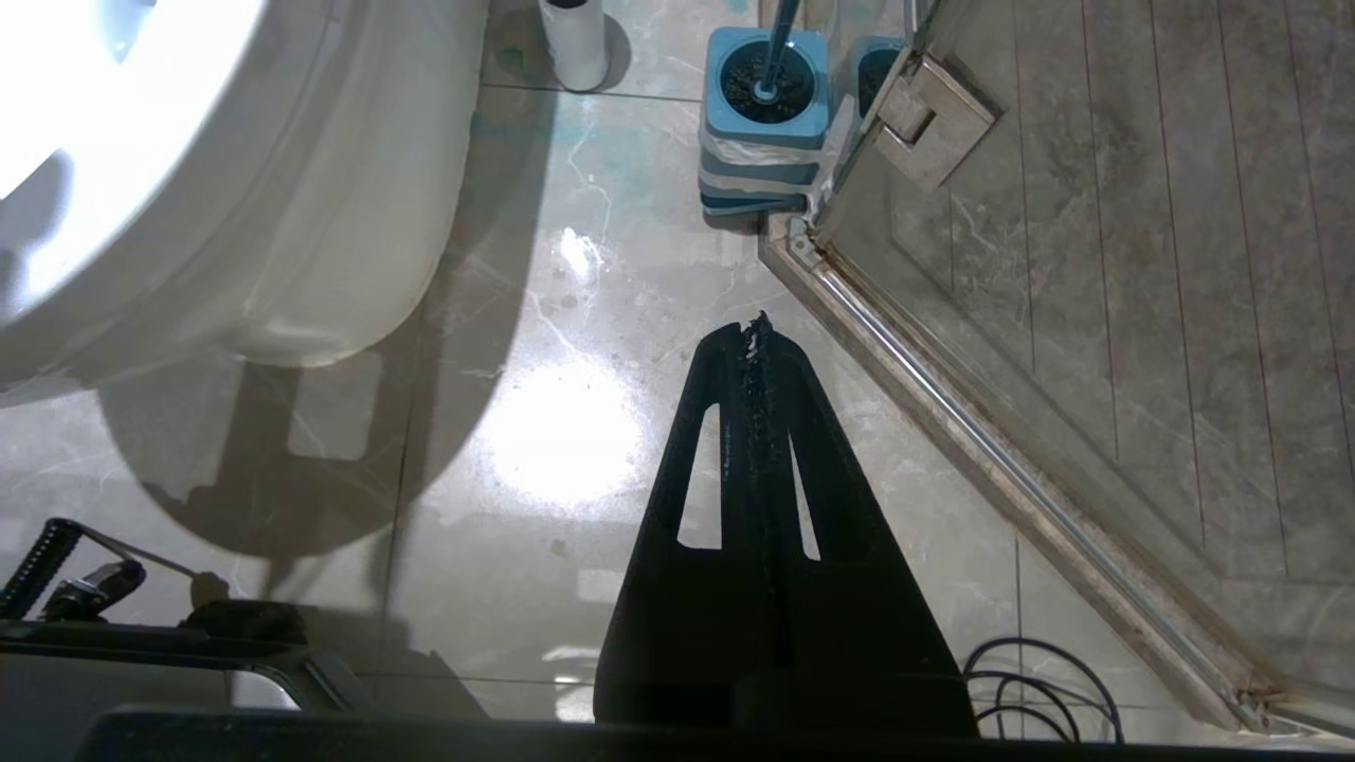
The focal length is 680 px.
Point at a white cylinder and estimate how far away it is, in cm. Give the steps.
Position in the image: (572, 37)
Opposite edges: (549, 47), (605, 42)
Apparent size = sqrt((605 - 549)^2 + (47 - 42)^2) = 56 px
Physical size: about 5.6 cm
Distance from the camera = focal length * physical size / apparent size = 680 * 5.6 / 56 = 68.0 cm
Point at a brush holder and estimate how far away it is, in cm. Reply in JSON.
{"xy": [765, 101], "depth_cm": 50.3}
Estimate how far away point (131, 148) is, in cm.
28.2
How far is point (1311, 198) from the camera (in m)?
0.306
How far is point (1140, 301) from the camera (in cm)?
41.4
